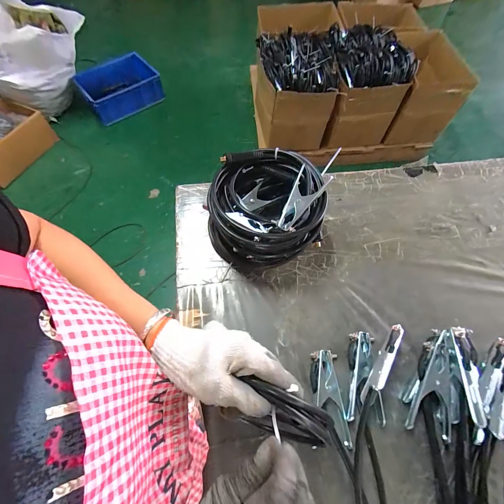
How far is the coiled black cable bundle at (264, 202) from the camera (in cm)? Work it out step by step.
Edges: (204, 207), (326, 207)
Real size: about 23.2 cm
Apparent size = 326 - 204 = 122 px
Focal length: about 280 px
Depth = focal length * real size / apparent size = 280 * 23.2 / 122 = 53.2 cm
